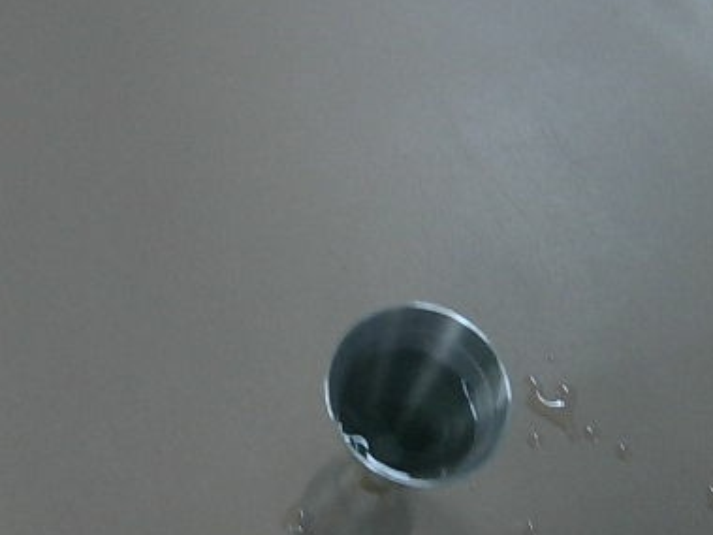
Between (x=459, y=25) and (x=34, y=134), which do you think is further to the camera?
(x=459, y=25)

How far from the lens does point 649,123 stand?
43.1cm

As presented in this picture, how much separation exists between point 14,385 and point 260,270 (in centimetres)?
10.3

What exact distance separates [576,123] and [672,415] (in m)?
0.15

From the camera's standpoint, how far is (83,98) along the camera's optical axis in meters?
0.40

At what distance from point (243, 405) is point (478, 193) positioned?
5.76 inches

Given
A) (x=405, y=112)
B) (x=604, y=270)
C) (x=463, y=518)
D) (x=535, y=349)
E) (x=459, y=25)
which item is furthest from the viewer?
(x=459, y=25)

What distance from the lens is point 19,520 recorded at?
298 mm

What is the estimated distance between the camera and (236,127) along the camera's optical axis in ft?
1.31

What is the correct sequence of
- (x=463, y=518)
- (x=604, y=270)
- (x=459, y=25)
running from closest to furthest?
(x=463, y=518), (x=604, y=270), (x=459, y=25)

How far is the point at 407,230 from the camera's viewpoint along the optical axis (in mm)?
381

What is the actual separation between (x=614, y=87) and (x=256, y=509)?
10.86 inches

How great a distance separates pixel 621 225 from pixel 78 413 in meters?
0.25

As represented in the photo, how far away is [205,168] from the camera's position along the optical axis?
38.5 cm

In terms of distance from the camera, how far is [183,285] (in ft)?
1.16

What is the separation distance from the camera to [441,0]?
45.9 centimetres

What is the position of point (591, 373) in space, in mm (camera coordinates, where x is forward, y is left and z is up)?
(354, -96, -44)

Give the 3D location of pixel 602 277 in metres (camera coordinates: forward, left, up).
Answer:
(0.380, -0.108, -0.005)

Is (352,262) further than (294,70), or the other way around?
(294,70)

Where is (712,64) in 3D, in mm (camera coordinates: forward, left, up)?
(459, -187, 106)

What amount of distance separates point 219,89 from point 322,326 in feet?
0.43

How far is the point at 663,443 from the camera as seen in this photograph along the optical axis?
0.34 m
